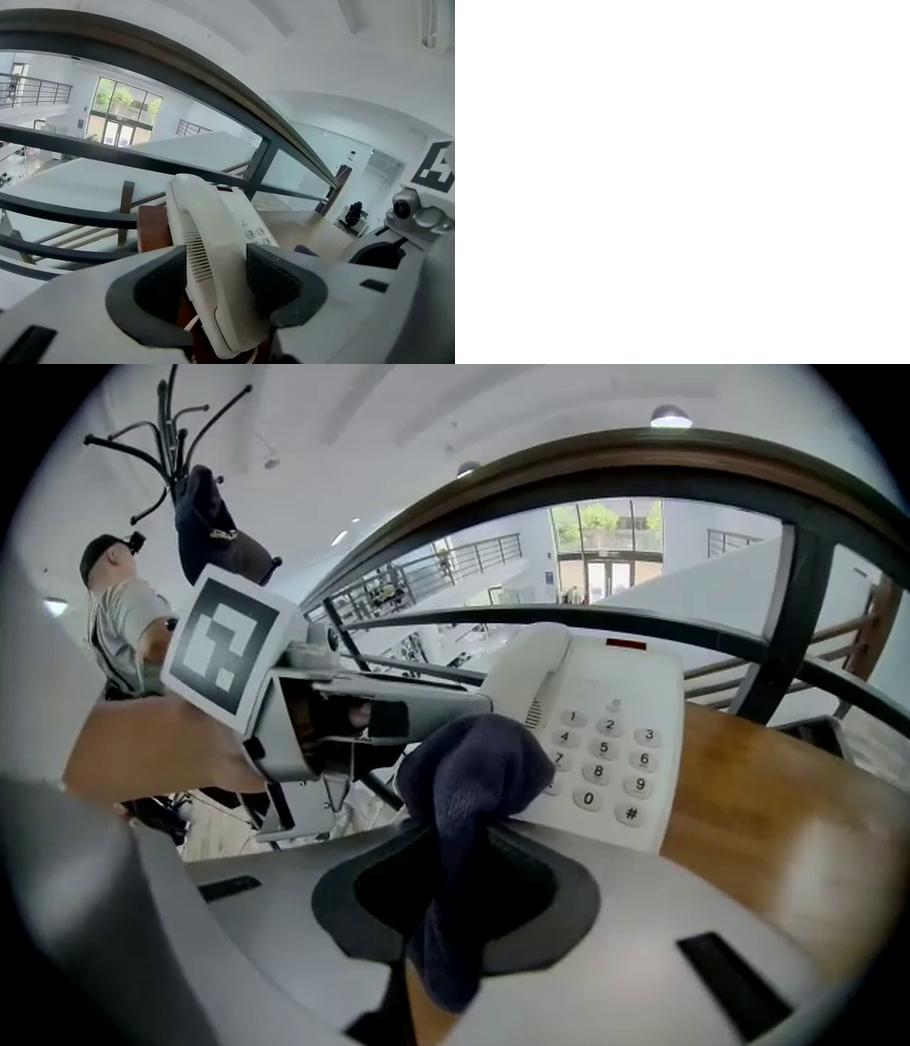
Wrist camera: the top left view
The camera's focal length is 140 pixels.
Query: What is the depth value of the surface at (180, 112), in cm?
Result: About 827.0cm
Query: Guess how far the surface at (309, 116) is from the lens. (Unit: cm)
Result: About 418.2cm
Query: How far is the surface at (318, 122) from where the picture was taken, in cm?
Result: About 410.4cm
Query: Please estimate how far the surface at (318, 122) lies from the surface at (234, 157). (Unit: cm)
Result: About 366.4cm
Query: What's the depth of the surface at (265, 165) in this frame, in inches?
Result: About 19.2in
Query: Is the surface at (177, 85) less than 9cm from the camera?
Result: No
